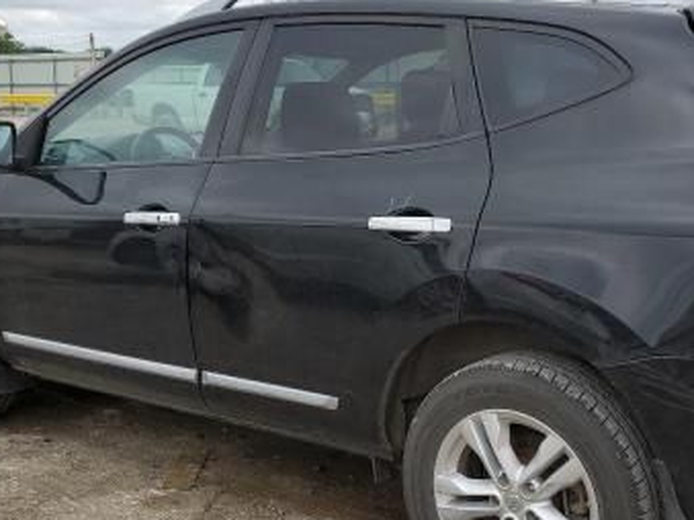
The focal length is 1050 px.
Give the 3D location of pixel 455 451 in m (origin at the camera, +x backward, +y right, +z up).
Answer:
(-2.88, 0.30, -0.53)

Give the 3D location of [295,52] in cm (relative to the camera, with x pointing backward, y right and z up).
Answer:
(-341, -16, 67)

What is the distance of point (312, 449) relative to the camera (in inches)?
167

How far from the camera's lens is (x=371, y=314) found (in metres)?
2.99

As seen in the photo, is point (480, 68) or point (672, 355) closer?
point (672, 355)

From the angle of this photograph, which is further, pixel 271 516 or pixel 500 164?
pixel 271 516

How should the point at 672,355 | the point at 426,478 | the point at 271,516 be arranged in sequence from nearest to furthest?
the point at 672,355 → the point at 426,478 → the point at 271,516

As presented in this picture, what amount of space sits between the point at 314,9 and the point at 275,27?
0.51 feet

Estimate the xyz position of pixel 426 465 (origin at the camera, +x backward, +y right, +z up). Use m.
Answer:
(-2.93, 0.22, -0.58)

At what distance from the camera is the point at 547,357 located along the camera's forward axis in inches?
107

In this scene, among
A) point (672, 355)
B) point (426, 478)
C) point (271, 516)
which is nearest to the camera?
point (672, 355)

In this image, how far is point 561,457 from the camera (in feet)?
8.85

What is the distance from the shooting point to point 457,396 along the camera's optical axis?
2814 millimetres

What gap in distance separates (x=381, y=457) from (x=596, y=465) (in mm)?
825

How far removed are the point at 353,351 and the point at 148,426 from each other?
1.85 metres

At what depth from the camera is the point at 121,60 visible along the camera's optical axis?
12.8 feet

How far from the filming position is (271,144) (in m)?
3.35

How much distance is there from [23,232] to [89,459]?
0.94 m

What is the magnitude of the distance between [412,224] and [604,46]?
70 cm

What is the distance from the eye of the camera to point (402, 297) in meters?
2.91

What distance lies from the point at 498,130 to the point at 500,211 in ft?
0.83

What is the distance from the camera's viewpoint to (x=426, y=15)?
311cm
